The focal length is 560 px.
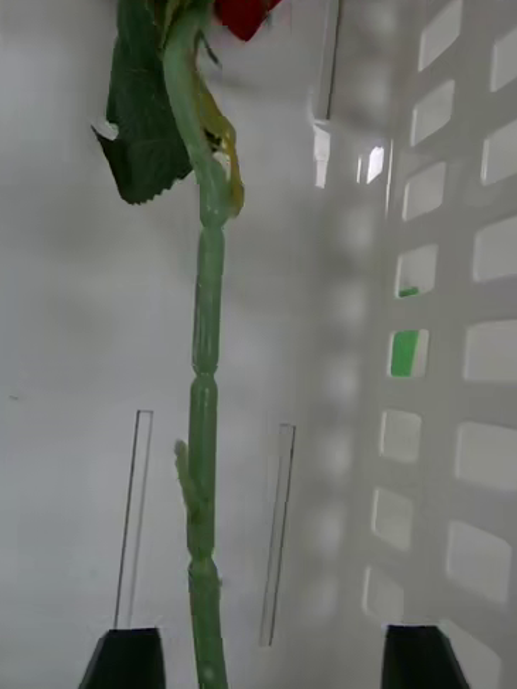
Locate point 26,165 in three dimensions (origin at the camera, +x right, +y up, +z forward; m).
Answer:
(-0.070, 0.054, 0.170)

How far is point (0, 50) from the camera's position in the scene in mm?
170

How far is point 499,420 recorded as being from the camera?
0.438 ft

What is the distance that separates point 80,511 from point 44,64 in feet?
0.45

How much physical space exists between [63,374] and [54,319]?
0.66 inches

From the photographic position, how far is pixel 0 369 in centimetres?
16.4

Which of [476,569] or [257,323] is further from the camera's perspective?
[257,323]

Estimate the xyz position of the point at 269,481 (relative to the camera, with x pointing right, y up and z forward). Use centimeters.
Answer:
(0.4, -4.5, 18.0)

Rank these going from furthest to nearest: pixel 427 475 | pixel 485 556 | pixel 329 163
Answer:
pixel 329 163 > pixel 427 475 > pixel 485 556

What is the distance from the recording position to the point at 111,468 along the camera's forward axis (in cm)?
16.8

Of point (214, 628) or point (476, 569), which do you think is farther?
point (214, 628)

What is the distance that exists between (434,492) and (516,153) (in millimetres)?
92

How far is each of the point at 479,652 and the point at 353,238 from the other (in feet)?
0.42

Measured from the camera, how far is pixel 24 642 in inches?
6.33

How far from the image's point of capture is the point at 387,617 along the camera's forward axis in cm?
16.3

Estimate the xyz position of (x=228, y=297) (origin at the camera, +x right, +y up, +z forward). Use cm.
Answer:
(-1.0, 1.5, 18.2)

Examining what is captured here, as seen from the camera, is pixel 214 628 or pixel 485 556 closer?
pixel 485 556

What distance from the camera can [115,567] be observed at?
6.57 inches

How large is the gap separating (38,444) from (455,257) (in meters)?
0.13

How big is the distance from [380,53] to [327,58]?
2.0 cm

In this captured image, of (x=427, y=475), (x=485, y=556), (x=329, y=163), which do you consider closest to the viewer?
(x=485, y=556)

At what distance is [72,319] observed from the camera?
0.17 m

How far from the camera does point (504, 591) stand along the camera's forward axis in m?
0.13
